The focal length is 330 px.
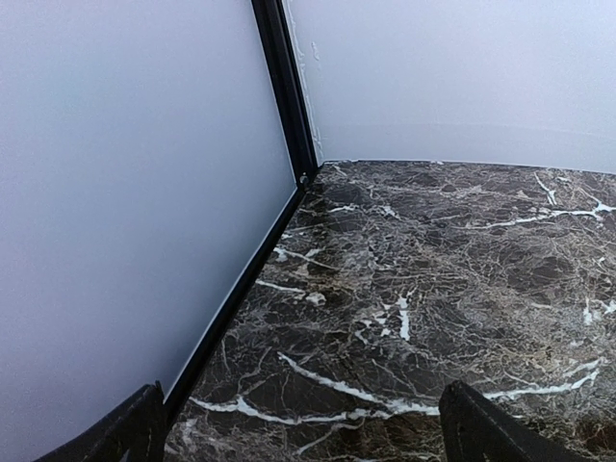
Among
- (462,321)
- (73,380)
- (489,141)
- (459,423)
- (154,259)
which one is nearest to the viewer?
(459,423)

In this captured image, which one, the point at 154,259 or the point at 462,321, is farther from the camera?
the point at 154,259

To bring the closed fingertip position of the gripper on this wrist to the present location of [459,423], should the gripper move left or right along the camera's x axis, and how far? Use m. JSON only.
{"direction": "right", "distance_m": 0.045}

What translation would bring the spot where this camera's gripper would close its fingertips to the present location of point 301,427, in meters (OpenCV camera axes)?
(-0.001, 0.065, 0.084)

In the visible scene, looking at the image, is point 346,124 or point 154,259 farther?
point 346,124

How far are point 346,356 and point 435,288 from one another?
89 millimetres

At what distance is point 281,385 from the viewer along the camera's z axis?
20.4cm

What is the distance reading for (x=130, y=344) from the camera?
0.218 metres

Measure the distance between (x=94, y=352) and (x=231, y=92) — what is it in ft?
0.928

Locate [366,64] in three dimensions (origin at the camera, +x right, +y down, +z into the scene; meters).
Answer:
(0.085, -0.214, 0.382)

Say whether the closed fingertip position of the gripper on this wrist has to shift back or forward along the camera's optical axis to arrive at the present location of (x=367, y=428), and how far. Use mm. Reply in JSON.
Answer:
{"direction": "forward", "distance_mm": 75}

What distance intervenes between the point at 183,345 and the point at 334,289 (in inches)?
5.64

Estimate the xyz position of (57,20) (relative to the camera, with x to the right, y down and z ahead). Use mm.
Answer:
(-154, -134, 139)

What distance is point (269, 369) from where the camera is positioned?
0.216 m

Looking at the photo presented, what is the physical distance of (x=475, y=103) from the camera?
35.5 cm

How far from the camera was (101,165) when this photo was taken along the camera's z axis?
0.635 feet

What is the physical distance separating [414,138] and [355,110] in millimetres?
88

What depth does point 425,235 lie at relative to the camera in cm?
29.1

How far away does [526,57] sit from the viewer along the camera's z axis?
0.960 feet

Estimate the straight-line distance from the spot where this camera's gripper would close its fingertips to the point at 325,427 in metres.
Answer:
0.104

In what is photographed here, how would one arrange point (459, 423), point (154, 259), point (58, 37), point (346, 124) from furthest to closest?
point (346, 124) > point (154, 259) > point (58, 37) > point (459, 423)

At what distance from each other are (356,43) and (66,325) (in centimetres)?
42.1

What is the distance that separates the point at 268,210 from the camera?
0.418 meters

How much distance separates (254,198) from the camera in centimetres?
38.7

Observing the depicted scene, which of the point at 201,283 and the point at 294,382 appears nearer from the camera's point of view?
the point at 294,382

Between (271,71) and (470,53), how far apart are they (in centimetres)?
25.5

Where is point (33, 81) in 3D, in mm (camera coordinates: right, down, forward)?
(-157, -89, 136)
